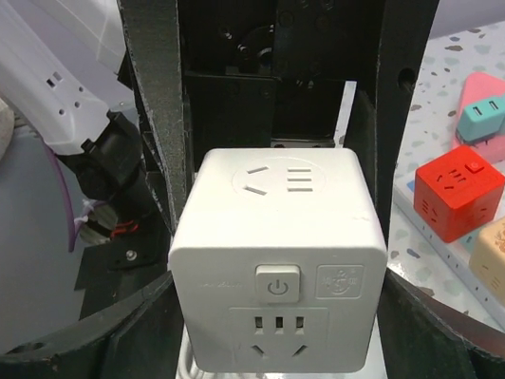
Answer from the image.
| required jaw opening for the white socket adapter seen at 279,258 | 59 millimeters |
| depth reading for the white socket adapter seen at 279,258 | 100 millimeters |
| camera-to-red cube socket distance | 338 millimeters |
